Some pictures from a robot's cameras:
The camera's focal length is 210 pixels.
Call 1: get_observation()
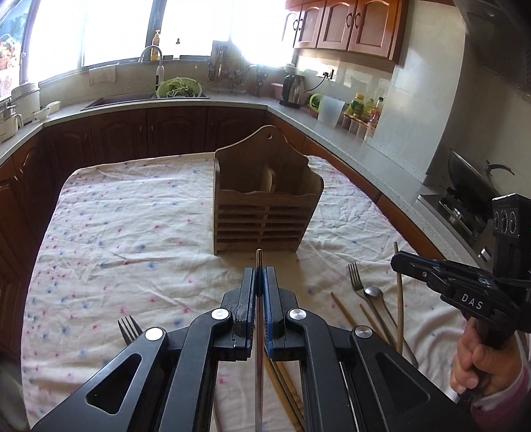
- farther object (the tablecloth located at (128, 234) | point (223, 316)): tablecloth located at (128, 234)
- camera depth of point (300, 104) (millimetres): 1299
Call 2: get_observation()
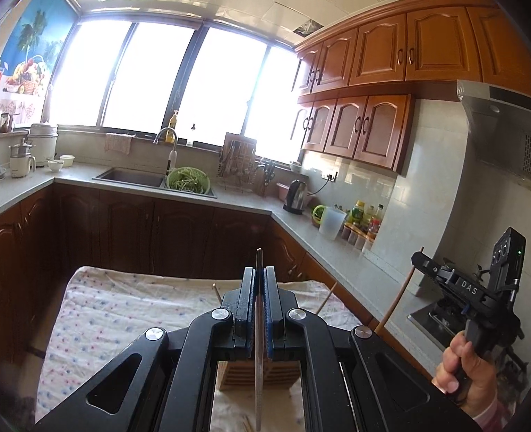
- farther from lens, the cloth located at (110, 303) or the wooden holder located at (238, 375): cloth
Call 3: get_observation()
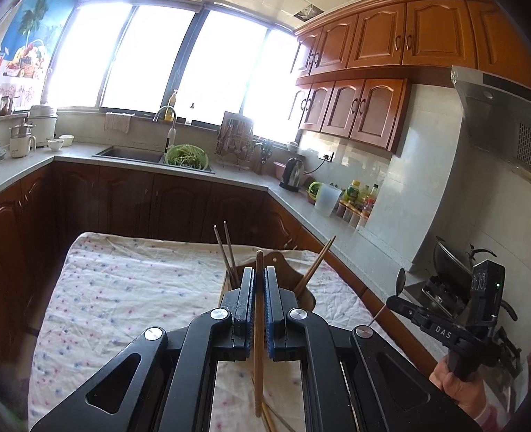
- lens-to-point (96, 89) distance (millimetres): 1173
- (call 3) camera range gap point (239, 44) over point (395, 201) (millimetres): 608
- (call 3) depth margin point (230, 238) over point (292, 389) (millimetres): 1158
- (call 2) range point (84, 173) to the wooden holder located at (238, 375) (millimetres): 1428
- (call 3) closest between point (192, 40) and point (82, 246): point (82, 246)
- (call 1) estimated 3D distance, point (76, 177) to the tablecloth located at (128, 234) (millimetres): 283
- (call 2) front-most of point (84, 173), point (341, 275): point (341, 275)
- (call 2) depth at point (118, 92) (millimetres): 1299
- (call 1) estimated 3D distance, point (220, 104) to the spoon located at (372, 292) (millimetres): 1168
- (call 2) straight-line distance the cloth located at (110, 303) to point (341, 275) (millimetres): 747
